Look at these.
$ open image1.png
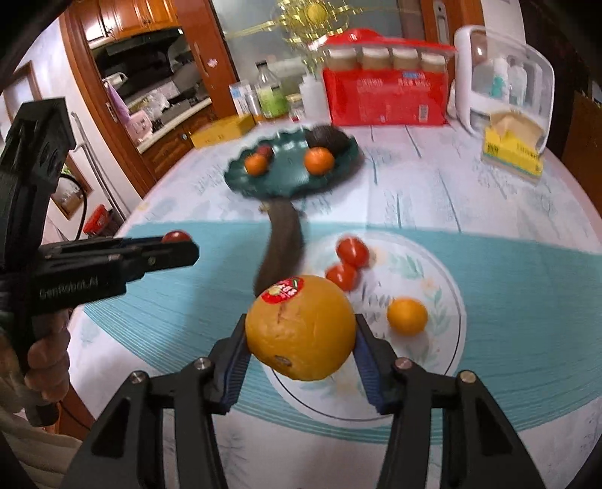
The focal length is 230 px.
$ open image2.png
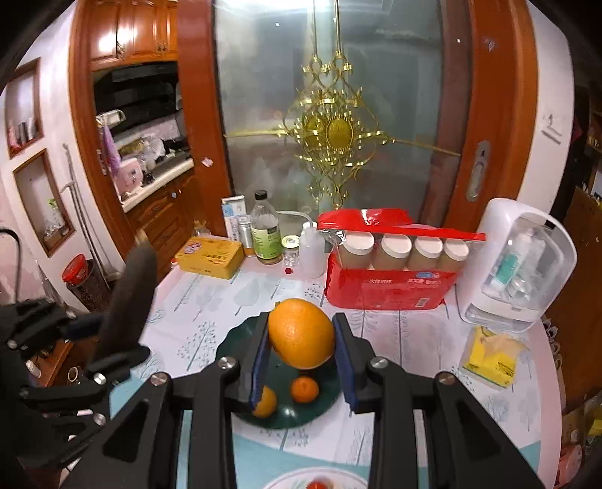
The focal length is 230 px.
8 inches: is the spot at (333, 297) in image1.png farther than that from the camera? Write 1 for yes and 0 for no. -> 0
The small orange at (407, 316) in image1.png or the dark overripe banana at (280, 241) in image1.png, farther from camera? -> The dark overripe banana
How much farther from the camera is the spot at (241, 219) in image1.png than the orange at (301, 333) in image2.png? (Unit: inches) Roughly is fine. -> 9 inches
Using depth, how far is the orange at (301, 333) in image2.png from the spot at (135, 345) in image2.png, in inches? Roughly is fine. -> 5 inches
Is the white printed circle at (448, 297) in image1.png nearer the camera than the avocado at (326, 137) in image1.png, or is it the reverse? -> The white printed circle
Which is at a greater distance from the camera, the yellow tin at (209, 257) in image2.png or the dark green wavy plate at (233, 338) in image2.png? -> The yellow tin
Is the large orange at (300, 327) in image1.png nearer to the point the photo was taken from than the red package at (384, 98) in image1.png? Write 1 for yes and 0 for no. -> 1
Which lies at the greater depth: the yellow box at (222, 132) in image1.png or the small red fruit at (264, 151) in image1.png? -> The yellow box
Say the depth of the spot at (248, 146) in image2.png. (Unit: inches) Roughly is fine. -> 21 inches
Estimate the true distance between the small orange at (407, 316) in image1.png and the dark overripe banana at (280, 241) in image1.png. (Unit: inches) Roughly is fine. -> 6 inches
